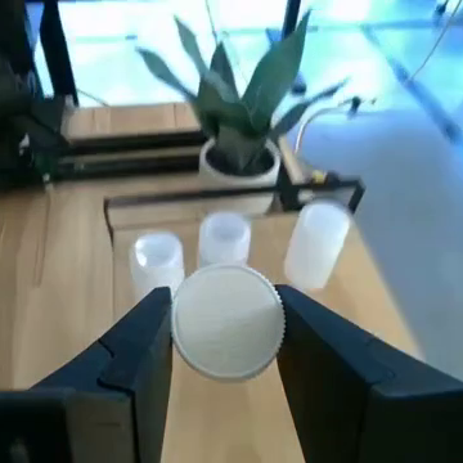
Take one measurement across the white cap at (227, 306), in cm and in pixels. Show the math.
Real span ~ 2.5 cm
Opposite edges: (227, 265), (227, 380)
Span in the image = 380 - 265 = 115 px
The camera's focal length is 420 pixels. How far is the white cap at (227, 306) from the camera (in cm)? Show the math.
Distance = focal length * real span / span in the image = 420 * 2.5 / 115 = 9.1 cm
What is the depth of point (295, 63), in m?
0.443
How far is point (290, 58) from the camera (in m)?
0.441
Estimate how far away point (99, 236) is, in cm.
51.9
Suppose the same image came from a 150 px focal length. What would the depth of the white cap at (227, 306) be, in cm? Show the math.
Distance = focal length * real span / span in the image = 150 * 2.5 / 115 = 3.3 cm
